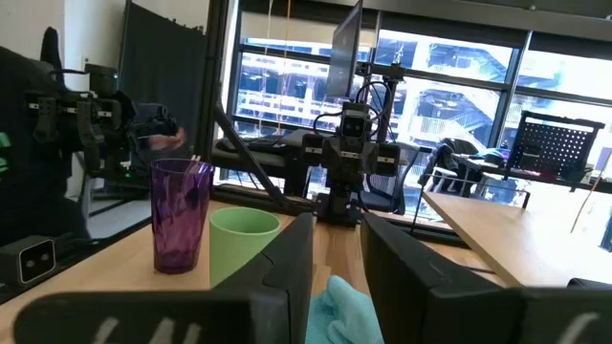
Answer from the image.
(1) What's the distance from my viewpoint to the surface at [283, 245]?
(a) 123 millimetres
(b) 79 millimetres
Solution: (b) 79 millimetres
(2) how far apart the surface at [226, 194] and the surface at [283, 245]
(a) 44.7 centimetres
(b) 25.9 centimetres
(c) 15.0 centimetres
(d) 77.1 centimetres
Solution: (d) 77.1 centimetres
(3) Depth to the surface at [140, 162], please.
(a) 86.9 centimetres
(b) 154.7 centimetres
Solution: (a) 86.9 centimetres
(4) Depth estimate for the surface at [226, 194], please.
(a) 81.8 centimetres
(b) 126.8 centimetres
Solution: (a) 81.8 centimetres
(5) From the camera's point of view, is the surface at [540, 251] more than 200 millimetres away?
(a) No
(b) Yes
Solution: (b) Yes
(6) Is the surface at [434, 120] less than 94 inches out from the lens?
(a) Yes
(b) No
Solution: (b) No
